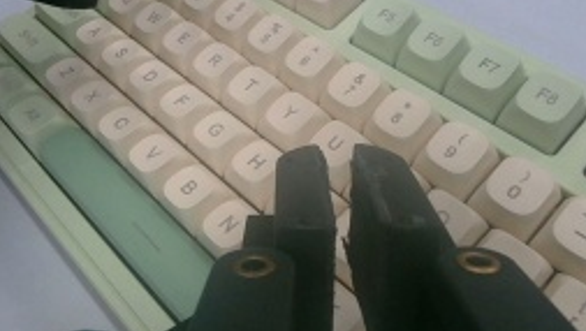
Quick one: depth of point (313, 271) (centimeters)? Approximately 7.4 cm.
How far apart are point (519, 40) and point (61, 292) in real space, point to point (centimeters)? My estimate is 19.8 cm.
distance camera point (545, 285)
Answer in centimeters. The camera is 12.0 cm from point (545, 285).
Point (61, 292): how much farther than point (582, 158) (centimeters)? Around 3.2 cm, I think.
